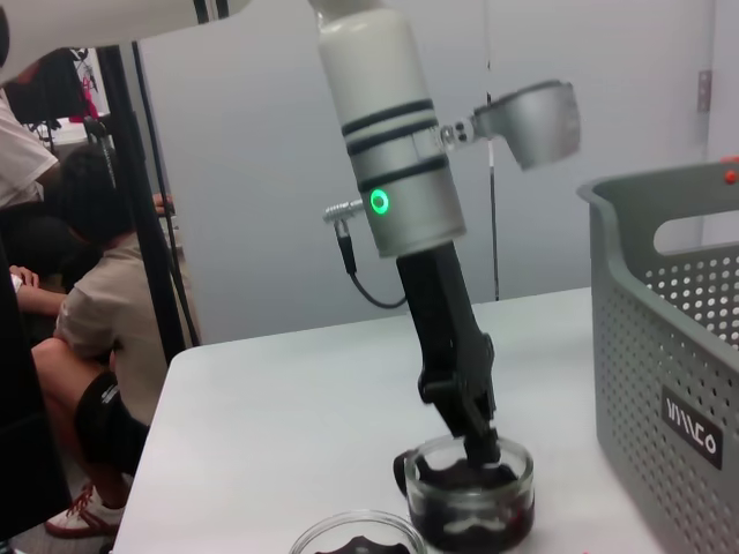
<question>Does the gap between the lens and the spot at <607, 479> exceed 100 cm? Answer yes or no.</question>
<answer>no</answer>
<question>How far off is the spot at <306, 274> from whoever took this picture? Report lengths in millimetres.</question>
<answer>881 mm or so.</answer>
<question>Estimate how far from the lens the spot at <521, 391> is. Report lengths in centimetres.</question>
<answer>61.2 cm from the camera.</answer>
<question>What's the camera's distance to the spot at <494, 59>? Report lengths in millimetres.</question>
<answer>The camera is 795 mm from the spot at <494, 59>.</answer>
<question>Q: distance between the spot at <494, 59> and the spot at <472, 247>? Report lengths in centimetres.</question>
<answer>Around 22.7 cm, point to point.</answer>
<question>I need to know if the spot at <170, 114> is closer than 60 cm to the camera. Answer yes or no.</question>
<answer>no</answer>
